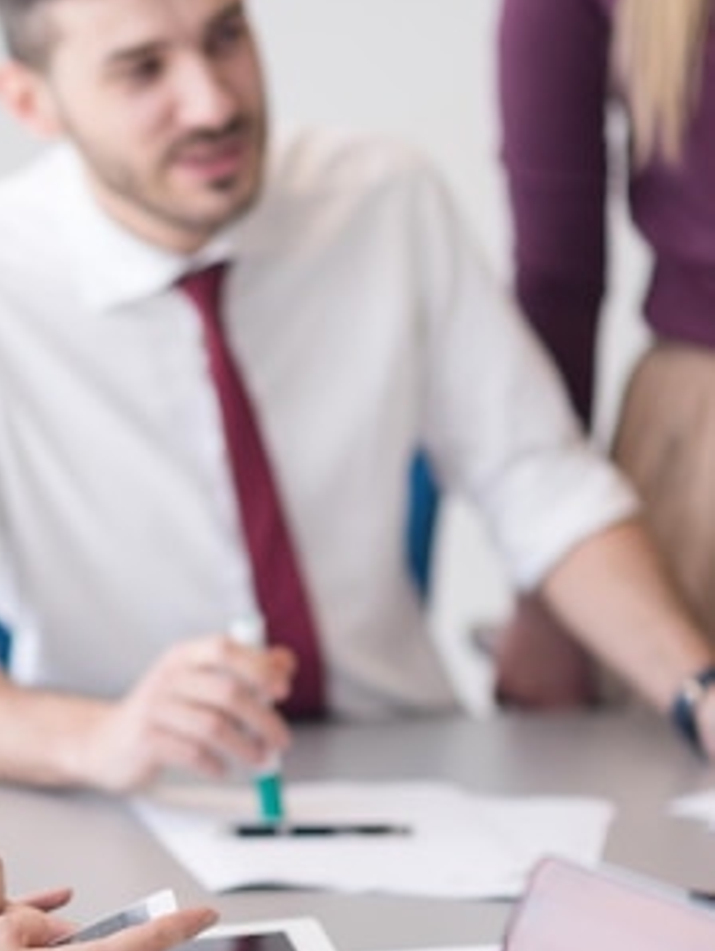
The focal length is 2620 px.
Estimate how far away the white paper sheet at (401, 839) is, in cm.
192.4
